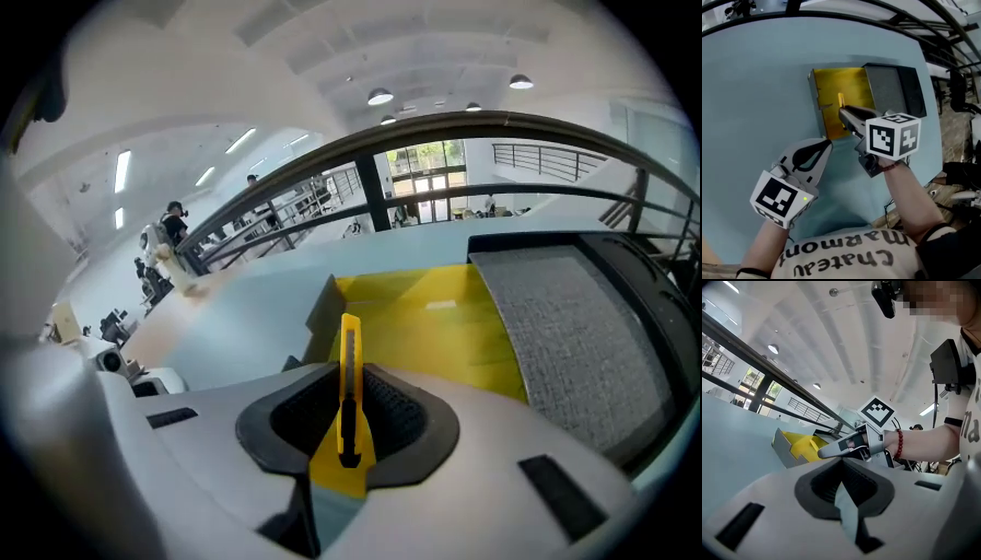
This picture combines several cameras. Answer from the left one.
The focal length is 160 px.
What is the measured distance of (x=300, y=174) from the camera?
0.53 meters

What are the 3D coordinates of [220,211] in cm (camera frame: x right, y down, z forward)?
(-72.0, -38.8, 72.6)

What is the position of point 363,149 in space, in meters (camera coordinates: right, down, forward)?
(0.036, -0.401, 0.418)

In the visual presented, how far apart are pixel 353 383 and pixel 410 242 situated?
34.5cm

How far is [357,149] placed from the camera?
422 millimetres

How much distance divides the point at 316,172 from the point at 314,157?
0.173 ft

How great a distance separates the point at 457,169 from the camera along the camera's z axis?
5.13m

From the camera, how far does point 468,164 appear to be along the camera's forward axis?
469.0 centimetres

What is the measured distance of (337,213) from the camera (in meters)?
0.67

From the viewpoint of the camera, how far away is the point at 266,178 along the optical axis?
555mm

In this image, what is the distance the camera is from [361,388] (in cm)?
10.0

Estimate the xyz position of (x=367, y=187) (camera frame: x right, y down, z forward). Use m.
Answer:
(0.050, -0.312, 0.500)

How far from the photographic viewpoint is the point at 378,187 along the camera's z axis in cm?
49.4

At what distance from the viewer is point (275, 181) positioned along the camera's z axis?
556mm

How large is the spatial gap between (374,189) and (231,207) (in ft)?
2.35

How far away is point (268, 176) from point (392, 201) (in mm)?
497

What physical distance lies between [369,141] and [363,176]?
11.3 centimetres
